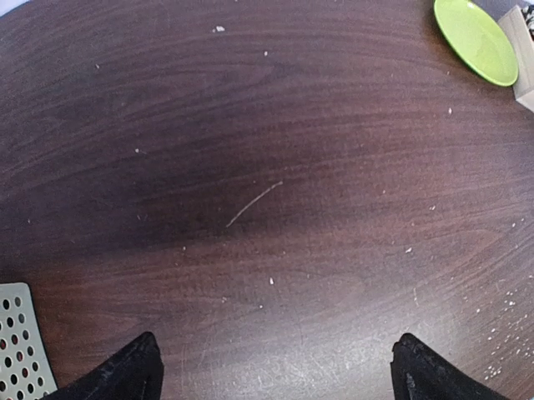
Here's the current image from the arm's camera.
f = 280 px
Does the green plate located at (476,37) lie left or right of the jaws? Format: JSON
Answer:
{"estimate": "right"}
From the gripper's perspective, how far above or below its aim is the green plate (centimetres)? Format: JSON Positive means down.
Answer:
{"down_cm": -19.1}
Approach-axis distance from fingertips to the green plate, please. Use centimetres. Format: JSON
Answer:
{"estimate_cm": 28.0}
